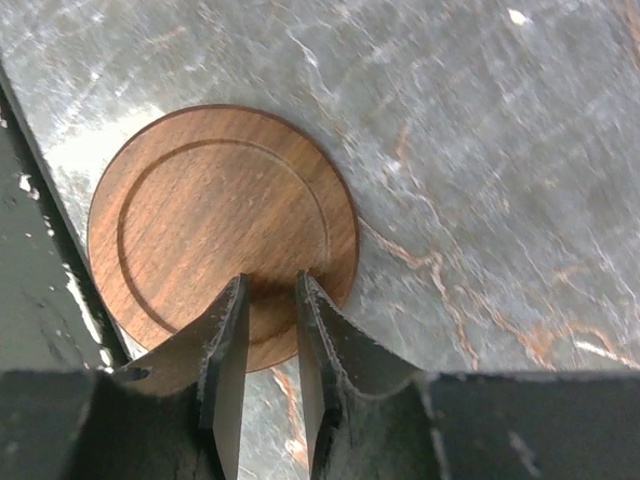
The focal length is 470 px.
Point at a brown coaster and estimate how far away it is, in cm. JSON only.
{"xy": [221, 201], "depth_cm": 15.1}
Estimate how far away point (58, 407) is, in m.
0.03
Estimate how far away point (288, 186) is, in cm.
14.9
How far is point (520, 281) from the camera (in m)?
0.15
